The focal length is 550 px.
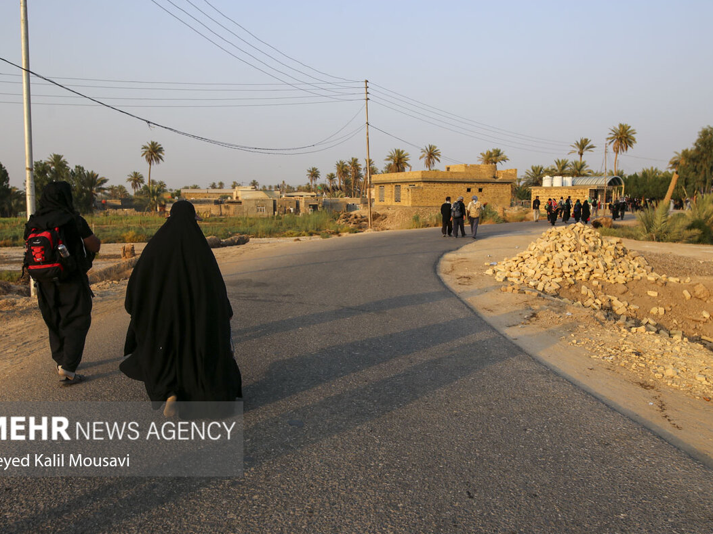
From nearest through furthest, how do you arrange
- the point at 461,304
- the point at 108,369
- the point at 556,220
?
the point at 108,369, the point at 461,304, the point at 556,220

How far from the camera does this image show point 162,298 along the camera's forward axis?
4.24 m

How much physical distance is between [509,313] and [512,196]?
151ft

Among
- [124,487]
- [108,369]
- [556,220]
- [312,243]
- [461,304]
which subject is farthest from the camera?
[556,220]

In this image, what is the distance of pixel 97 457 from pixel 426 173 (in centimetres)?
4474

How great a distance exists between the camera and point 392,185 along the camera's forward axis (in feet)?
164

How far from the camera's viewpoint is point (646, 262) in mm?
13515

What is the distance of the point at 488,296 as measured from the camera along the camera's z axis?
10374 millimetres

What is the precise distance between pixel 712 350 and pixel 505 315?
11.6 ft

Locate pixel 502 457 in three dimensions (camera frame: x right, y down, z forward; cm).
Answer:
(100, 130, 369)

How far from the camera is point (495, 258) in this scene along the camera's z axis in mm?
15466

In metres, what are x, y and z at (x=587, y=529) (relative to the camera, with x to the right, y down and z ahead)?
(1.24, 1.40, 2.87)

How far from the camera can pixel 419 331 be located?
7.36 m

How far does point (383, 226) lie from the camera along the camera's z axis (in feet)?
140

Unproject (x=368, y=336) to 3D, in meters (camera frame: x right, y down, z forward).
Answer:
(0.16, 0.90, 7.03)

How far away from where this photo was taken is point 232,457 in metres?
3.71

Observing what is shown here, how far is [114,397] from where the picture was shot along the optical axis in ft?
15.8

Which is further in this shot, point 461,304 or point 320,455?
point 461,304

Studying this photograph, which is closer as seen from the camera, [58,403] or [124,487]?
[124,487]

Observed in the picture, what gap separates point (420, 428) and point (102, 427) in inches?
95.1

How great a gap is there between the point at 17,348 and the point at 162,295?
3798mm

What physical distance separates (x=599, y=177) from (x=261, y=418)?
50.4m

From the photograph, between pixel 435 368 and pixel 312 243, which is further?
pixel 312 243
